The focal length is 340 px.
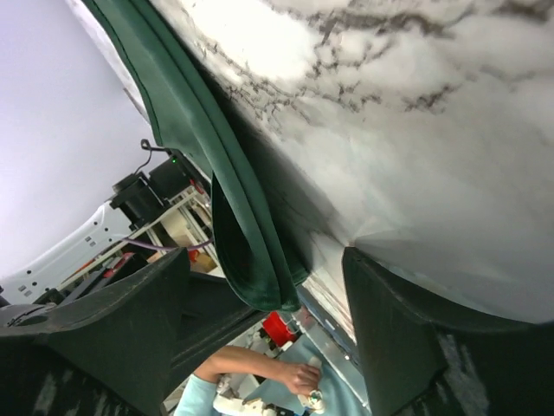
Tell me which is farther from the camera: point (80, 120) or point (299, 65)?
point (80, 120)

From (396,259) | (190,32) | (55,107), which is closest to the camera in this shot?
(396,259)

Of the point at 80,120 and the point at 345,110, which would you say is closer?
the point at 345,110

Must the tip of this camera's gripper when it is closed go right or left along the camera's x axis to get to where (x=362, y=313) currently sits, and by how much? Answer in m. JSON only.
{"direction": "right", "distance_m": 0.035}

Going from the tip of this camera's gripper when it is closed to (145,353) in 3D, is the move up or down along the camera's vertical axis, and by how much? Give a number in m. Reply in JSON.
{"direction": "down", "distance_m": 0.023}

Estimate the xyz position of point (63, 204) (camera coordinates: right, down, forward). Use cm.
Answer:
(-52.9, -1.4, 82.5)

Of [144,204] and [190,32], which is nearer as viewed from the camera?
[190,32]

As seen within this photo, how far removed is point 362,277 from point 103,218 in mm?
530

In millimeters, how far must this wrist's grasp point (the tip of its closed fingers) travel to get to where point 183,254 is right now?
35

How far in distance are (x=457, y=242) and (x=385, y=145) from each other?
0.095ft

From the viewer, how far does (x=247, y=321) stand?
0.573 feet

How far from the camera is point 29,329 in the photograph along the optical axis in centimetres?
6.3

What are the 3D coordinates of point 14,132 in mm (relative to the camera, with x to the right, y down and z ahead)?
(-539, -158, 683)

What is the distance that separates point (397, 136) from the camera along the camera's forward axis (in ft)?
0.24

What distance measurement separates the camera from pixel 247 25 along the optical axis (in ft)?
0.32

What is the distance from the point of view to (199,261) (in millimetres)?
2649

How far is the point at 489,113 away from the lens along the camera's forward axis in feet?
0.17

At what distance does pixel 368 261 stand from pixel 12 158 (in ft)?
2.76

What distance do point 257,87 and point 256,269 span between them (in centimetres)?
9.6

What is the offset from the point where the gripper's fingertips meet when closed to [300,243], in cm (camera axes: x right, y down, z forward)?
(2.0, 0.3, 8.1)

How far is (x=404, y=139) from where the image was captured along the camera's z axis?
2.85 inches

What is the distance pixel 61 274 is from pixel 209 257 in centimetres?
216.3

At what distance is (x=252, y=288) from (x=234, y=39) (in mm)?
116

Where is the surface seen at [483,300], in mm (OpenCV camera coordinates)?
(53, 23, 87)

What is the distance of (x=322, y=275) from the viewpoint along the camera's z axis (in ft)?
0.79

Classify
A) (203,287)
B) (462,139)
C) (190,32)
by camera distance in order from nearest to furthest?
(462,139) < (190,32) < (203,287)

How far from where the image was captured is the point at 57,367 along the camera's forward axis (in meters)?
0.06
